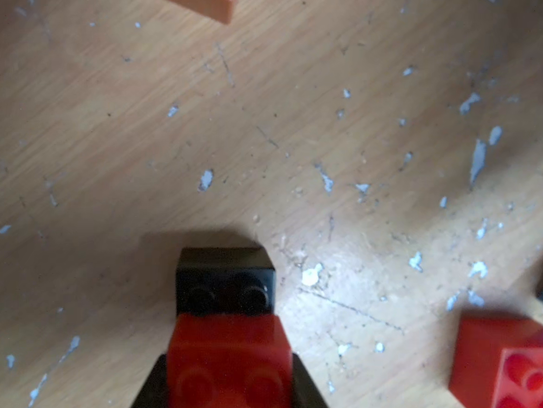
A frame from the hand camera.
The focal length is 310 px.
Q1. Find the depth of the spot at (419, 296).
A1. The estimated depth of the spot at (419, 296) from the camera is 5.3 in.

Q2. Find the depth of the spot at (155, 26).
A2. The estimated depth of the spot at (155, 26) from the camera is 3.7 in.

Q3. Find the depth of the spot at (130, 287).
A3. The estimated depth of the spot at (130, 287) from the camera is 4.3 in.

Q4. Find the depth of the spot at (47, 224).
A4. The estimated depth of the spot at (47, 224) from the camera is 3.9 in.

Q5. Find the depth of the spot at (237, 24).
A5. The estimated depth of the spot at (237, 24) from the camera is 4.0 in.

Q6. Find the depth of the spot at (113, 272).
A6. The estimated depth of the spot at (113, 272) from the camera is 4.2 in.

